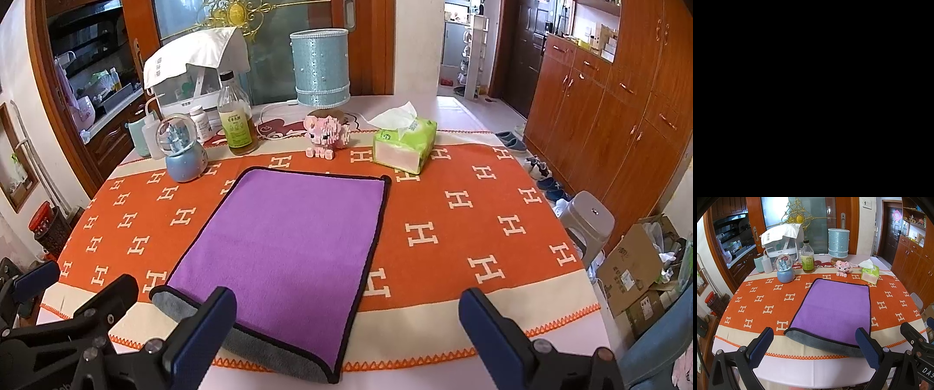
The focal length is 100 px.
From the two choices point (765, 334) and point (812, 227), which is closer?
point (765, 334)

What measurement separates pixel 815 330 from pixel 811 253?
0.389 meters

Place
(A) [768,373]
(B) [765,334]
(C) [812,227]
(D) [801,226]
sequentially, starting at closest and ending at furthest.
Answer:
(B) [765,334], (A) [768,373], (D) [801,226], (C) [812,227]

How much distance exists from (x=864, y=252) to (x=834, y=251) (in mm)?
434

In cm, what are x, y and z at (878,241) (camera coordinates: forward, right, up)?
(238.6, 206.7, 175.2)

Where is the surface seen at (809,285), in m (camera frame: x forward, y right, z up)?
(0.497, -0.030, 0.042)

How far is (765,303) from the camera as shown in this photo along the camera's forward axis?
0.422 m

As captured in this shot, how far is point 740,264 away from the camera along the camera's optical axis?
1.229m

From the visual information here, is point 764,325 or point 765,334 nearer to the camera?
point 765,334

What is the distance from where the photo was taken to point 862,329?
0.100 m

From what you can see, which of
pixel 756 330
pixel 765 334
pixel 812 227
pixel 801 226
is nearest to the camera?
pixel 765 334

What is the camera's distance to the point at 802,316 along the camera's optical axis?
35.9 cm

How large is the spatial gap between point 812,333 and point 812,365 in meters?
0.110

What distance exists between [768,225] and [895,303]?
1076mm

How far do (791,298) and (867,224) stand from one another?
33.19 inches

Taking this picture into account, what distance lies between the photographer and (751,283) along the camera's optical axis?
0.556 meters

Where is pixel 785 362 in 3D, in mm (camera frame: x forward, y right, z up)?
(238, -94, -214)

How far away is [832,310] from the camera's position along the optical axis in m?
0.374

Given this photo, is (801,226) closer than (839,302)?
No

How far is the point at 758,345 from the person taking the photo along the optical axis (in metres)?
0.071

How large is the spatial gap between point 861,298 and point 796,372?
1.271ft

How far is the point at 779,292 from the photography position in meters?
0.471

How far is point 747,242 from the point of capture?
1.485 m
